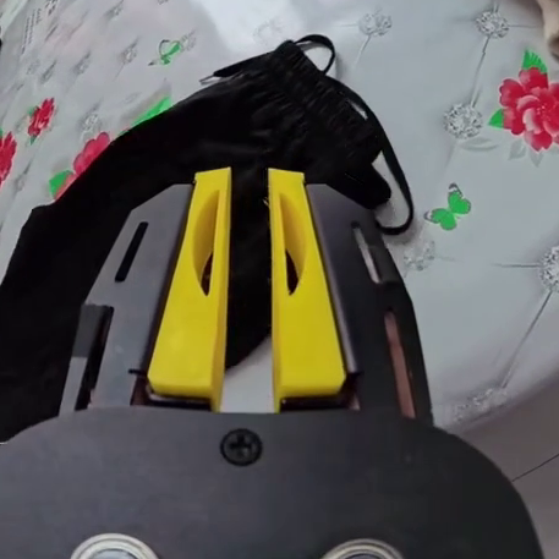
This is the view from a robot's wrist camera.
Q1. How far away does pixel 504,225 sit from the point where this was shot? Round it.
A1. 12 inches

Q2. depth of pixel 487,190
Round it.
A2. 13 inches

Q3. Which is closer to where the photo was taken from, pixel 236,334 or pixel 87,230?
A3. Pixel 236,334

